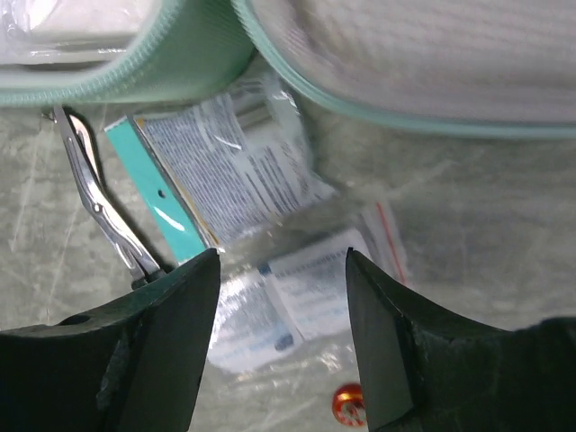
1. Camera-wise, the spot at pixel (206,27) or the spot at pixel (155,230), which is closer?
the spot at pixel (206,27)
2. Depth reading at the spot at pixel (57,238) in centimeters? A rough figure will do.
about 20cm
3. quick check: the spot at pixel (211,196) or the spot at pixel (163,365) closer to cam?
the spot at pixel (163,365)
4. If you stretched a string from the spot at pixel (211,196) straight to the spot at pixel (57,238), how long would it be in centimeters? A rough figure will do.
about 10cm
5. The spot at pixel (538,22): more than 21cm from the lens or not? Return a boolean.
false
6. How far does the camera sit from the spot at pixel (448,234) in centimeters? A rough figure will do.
about 17cm
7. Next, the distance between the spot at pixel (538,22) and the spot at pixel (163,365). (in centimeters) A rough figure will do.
about 13cm
